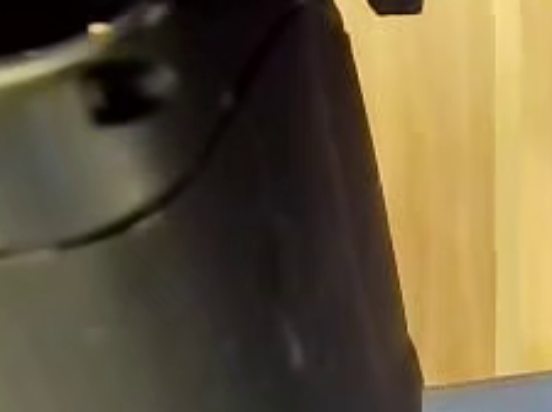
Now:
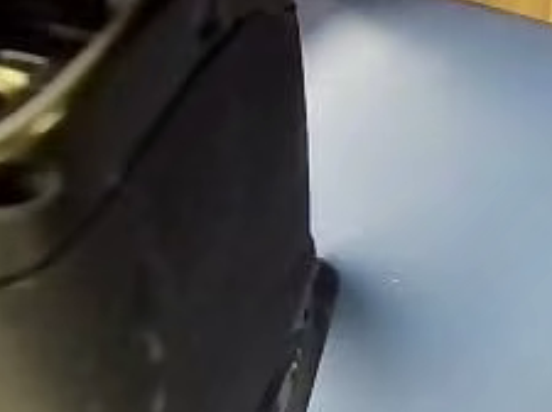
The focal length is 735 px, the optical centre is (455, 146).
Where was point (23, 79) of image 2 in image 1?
moved
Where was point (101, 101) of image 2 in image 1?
on the gripper
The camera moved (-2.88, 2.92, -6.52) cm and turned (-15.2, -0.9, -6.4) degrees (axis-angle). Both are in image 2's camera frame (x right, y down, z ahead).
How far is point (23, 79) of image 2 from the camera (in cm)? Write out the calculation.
Match in image 1: it moved, so can't triangulate
Depth ≈ 4.8 cm
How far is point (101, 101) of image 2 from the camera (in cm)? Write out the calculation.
Match in image 1: it moves with the camera, so can't triangulate
Depth ≈ 4.7 cm
